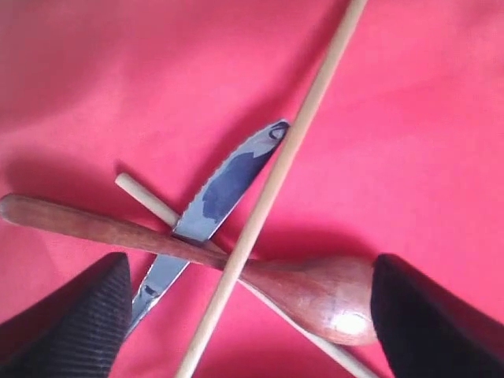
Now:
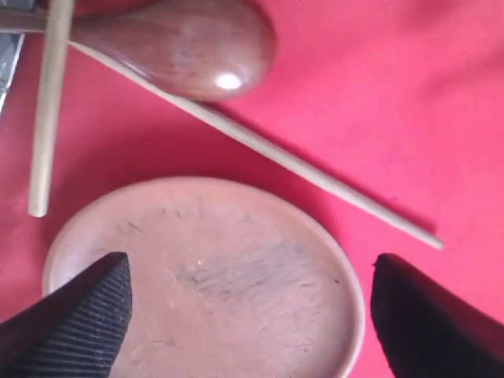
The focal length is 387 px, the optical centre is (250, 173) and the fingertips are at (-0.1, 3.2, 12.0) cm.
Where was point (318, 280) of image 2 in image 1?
out of view
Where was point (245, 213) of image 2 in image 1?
out of view
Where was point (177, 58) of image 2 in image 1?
[327, 312]
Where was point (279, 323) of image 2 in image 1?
out of view
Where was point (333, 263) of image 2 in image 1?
out of view
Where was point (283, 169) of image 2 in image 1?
out of view
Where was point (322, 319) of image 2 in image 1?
out of view
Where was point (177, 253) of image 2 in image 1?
out of view
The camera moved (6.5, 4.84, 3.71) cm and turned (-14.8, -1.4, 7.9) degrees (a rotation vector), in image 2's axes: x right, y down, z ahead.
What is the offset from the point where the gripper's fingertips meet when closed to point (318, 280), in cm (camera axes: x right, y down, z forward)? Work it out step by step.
Same point in image 1: out of view, so can't triangulate
Depth by eye ≈ 17.1 cm
Right of the camera = (x - centre x) * depth / focal length = (318 - 250) * 17.1 / 387 = 3.0 cm
Down from the camera = (y - centre y) * depth / focal length = (280 - 173) * 17.1 / 387 = 4.7 cm
Offset = (right, down, depth) - fingertips = (3.0, 4.7, 17.1) - (-0.1, 3.2, 12.0) = (3.1, 1.5, 5.1) cm
Between the fingers? no
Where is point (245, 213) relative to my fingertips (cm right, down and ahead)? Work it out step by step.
Same point in image 1: out of view, so can't triangulate
Depth by eye ≈ 16.2 cm
Right of the camera = (x - centre x) * depth / focal length = (245 - 250) * 16.2 / 387 = -0.2 cm
Down from the camera = (y - centre y) * depth / focal length = (213 - 173) * 16.2 / 387 = 1.7 cm
Offset = (right, down, depth) - fingertips = (-0.2, 1.7, 16.2) - (-0.1, 3.2, 12.0) = (-0.1, -1.5, 4.2) cm
Between the fingers? no
